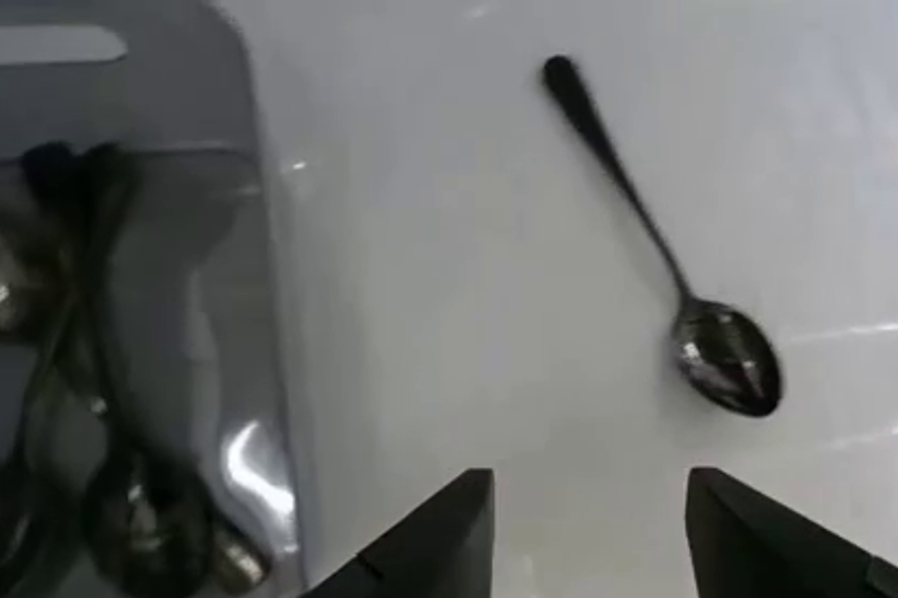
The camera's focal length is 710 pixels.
where's the thin dark spoon handle at pixel <560, 74> from the tool tip, lateral vertical and depth

0 centimetres left / 8 centimetres up / 23 centimetres forward

Verify: TCP axis passes within 4 centimetres of the black spoon at pixel <725, 356>.

Nope

Along the approach vector, what's the offset from the TCP to the black spoon at pixel <725, 356>?

17 centimetres

